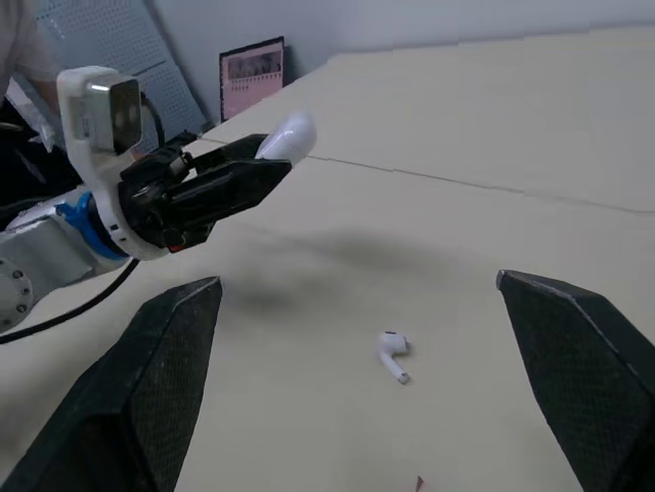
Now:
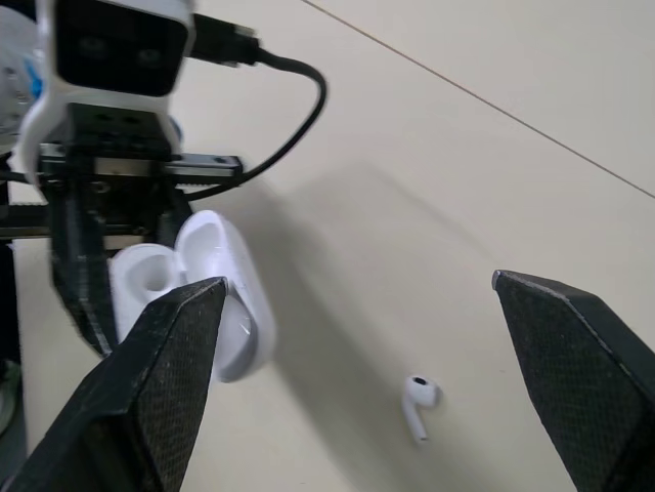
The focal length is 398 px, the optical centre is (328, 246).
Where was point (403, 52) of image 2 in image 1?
[339, 162]
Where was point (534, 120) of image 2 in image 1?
[444, 178]
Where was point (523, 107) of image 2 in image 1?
[434, 173]
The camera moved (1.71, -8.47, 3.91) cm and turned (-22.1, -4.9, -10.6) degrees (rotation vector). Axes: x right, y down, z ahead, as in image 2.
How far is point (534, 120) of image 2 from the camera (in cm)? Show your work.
Same point in image 1: (444, 178)
Lens distortion: small
With the camera's turn undone = (444, 178) rotated by (22.1, 4.9, 10.6) degrees = (531, 27)
Parallax in y = 27 - 120 = -93 px
Pixels from centre = 27 - 246 = -219 px
Depth = (focal length * move down - pixels from centre * move ahead) / parallax = (398 * (-8.47) - (-219) * 3.91) / (-93) = (-3371.06 - (-856.29)) / (-93) = -2514.77 / (-93) = 27.0 cm
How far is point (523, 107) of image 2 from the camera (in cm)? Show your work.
Same point in image 1: (434, 173)
Lens distortion: small
With the camera's turn undone = (434, 173) rotated by (22.1, 4.9, 10.6) degrees = (522, 18)
Parallax in y = 18 - 107 = -89 px
Pixels from centre = 18 - 246 = -228 px
Depth = (focal length * move down - pixels from centre * move ahead) / parallax = (398 * (-8.47) - (-228) * 3.91) / (-89) = (-3371.06 - (-891.48)) / (-89) = -2479.58 / (-89) = 27.9 cm
